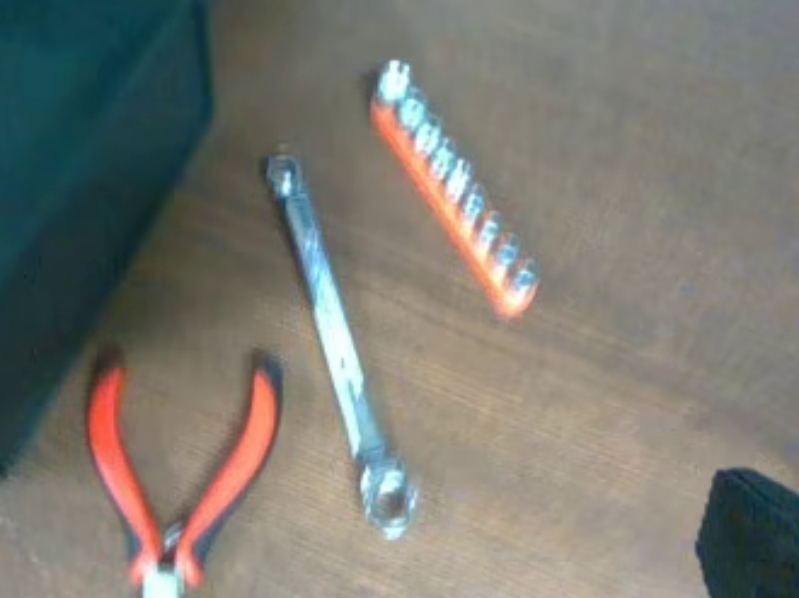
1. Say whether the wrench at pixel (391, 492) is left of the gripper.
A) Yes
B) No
B
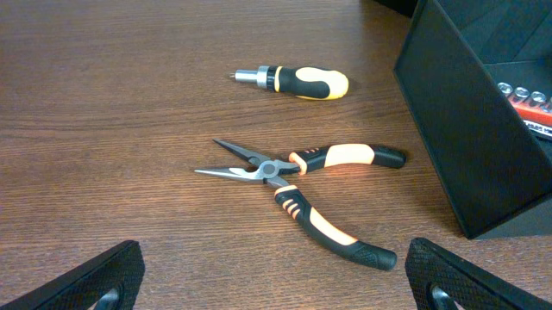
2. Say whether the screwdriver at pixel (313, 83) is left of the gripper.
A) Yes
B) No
B
